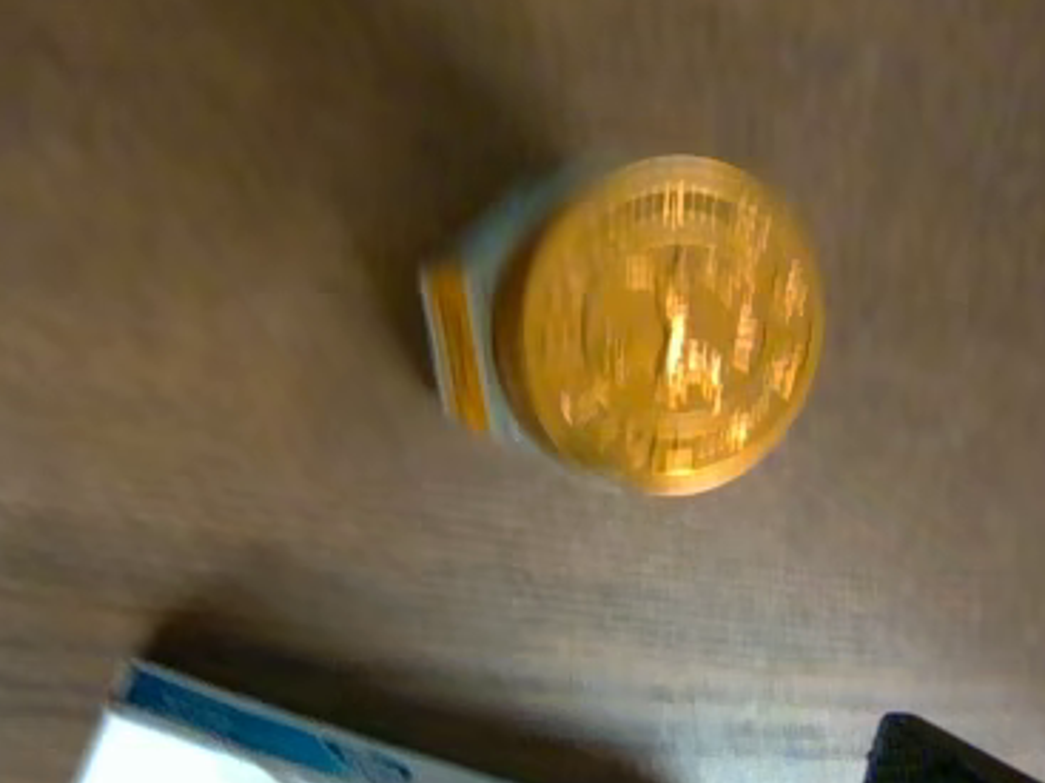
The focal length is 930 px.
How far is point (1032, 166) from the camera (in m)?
0.175
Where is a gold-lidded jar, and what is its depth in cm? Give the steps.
Location: (622, 297)
Endpoints: (601, 173), (658, 492)
Span in pixels = sqrt((658 - 601)^2 + (492 - 173)^2) = 324 px
Real span ≈ 3.8 cm
Depth = focal length * real span / span in pixels = 930 * 3.8 / 324 = 10.9 cm
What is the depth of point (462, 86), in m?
0.152
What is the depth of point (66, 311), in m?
0.145
